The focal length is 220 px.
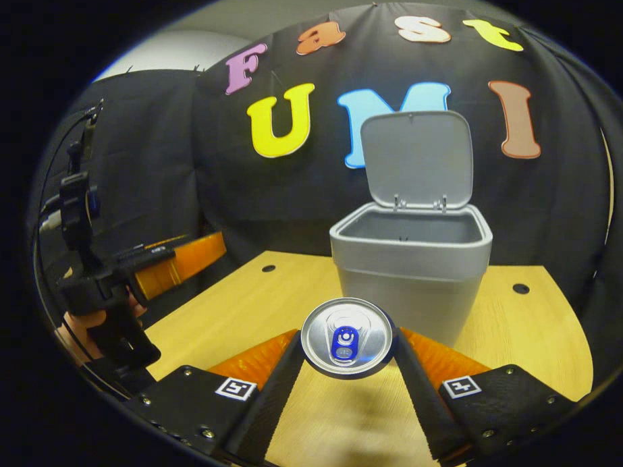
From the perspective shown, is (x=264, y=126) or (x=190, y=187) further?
(x=190, y=187)

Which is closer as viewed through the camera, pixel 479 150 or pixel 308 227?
pixel 479 150

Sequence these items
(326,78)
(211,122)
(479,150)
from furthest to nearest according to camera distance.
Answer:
(211,122), (326,78), (479,150)

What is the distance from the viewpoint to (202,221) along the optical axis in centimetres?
98.1

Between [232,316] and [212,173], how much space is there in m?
0.751

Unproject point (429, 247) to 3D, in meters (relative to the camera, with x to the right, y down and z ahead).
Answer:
(0.112, 0.015, 0.183)

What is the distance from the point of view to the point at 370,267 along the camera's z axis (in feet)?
0.769

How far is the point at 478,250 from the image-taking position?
0.521ft

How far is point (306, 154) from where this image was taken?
0.687m

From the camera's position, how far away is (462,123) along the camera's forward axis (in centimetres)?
24.2

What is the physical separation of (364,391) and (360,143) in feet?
2.259

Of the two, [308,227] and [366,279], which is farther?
[308,227]

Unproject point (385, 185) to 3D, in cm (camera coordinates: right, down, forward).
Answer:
(13.8, -10.4, 38.2)

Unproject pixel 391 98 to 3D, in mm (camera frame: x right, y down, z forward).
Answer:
(211, -455, 480)

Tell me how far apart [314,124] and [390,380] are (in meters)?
0.794

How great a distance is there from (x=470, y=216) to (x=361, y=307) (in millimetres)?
305

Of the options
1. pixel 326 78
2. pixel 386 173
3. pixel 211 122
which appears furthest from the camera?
pixel 211 122

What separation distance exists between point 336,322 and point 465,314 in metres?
0.203

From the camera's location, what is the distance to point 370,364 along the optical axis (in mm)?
102

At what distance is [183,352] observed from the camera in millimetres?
368

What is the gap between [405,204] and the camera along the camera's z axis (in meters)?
0.377

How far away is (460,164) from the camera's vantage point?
283 millimetres

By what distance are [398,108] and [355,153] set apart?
20.8 cm
